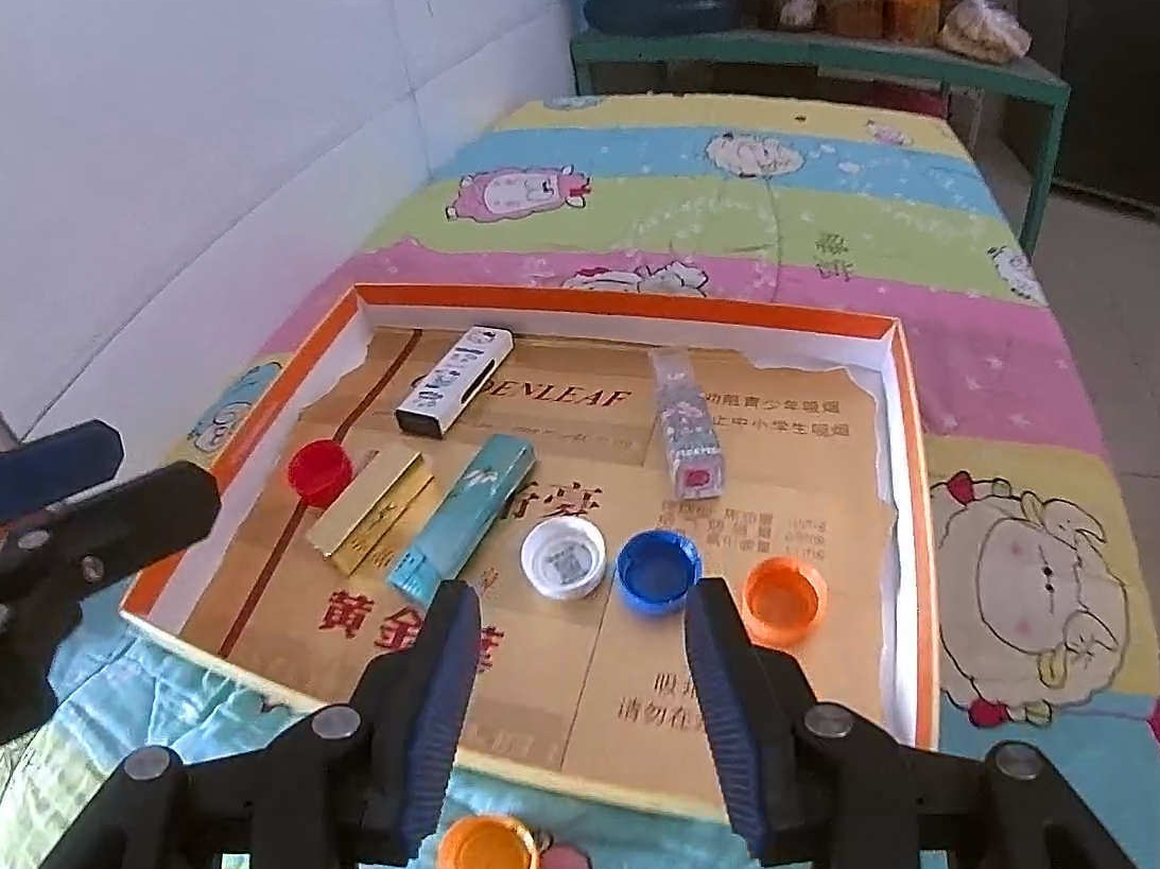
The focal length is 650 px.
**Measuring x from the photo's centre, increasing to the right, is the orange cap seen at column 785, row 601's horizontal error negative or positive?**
positive

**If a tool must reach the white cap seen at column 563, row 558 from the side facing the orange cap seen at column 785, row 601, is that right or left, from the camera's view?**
right

